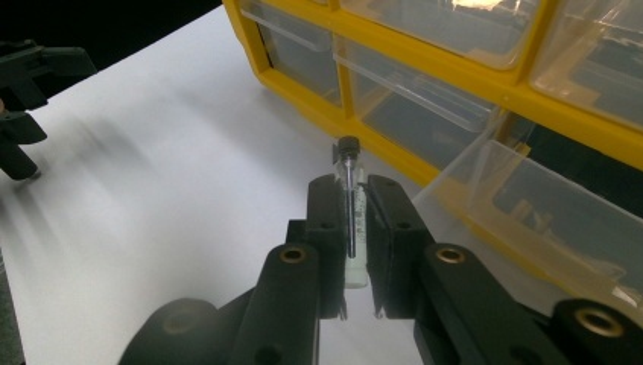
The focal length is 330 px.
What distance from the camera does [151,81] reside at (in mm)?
415

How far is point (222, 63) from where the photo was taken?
0.41 m

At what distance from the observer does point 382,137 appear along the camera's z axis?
270mm

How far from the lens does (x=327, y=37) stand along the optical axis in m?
0.23

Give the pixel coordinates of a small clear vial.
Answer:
[350, 172]

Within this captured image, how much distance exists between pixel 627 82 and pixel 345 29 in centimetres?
14.2

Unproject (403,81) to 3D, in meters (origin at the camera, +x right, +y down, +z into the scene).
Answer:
(0.048, -0.060, 0.194)

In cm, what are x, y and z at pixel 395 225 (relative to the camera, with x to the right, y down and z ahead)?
(1.7, 1.0, 7.4)

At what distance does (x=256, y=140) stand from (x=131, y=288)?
0.16 metres

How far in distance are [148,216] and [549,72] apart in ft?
0.99

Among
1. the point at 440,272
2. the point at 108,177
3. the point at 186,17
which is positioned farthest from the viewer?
the point at 186,17

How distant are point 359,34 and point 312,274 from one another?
0.17 meters

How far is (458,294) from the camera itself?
55mm

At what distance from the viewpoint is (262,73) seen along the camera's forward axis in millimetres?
346

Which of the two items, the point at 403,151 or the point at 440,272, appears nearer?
the point at 440,272

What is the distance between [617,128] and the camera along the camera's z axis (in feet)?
0.42

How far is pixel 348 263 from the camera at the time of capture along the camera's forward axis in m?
0.09

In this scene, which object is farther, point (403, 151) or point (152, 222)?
point (152, 222)
